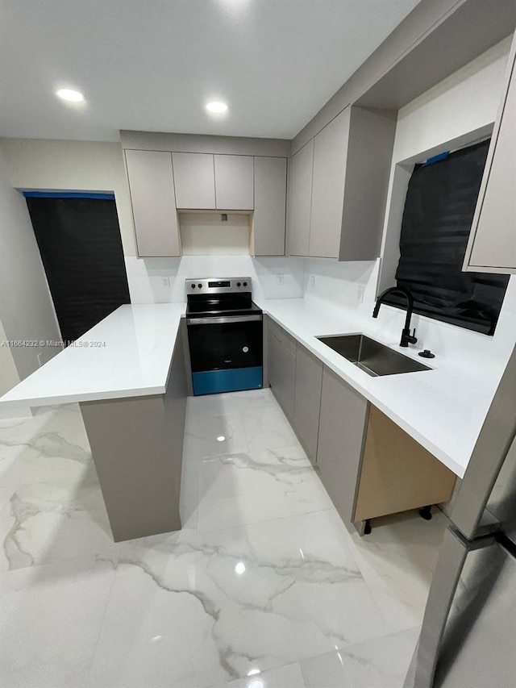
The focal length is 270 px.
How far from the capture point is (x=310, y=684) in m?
0.98

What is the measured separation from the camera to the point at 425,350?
1.49m

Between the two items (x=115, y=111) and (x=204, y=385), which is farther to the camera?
(x=204, y=385)

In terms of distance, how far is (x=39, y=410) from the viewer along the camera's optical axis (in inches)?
102

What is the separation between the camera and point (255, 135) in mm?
2338

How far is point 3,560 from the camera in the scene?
1.37 meters

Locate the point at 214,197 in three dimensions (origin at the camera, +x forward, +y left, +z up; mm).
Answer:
(2459, 388, 1321)

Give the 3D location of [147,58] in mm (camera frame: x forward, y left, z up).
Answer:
(1364, 550, 1425)

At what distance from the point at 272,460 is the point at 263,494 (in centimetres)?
29

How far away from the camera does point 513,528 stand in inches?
18.3

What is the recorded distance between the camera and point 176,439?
1.67 meters

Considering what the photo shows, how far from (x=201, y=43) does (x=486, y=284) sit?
172 cm

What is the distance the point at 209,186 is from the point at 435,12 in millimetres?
1791

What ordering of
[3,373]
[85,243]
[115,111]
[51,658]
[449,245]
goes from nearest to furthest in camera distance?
[51,658] < [449,245] < [115,111] < [3,373] < [85,243]

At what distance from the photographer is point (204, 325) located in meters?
2.49

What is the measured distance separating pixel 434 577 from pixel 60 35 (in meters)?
2.32

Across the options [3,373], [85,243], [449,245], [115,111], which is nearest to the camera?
[449,245]

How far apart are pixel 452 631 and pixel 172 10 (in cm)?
213

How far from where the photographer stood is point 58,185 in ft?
8.20

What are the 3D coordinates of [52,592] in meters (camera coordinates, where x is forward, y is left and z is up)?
(1.24, 0.94, -1.13)

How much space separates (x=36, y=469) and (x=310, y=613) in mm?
1975

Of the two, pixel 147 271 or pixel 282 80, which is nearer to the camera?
pixel 282 80

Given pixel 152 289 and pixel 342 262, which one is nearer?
pixel 342 262
